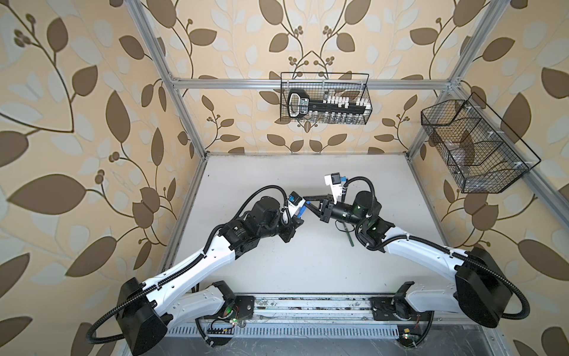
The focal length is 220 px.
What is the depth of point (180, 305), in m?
0.513
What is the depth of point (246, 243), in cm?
52.8
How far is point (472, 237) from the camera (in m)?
0.842
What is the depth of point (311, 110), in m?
0.866
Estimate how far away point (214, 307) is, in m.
0.610
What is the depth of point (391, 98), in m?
0.992
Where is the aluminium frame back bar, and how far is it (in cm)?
(349, 83), 91.5 cm
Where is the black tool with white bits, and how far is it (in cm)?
(339, 103), 83.2 cm
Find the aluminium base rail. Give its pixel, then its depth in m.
(271, 317), 0.737 m
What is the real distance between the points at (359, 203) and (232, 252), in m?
0.347
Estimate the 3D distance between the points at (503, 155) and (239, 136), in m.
1.075
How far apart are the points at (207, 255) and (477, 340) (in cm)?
87.8
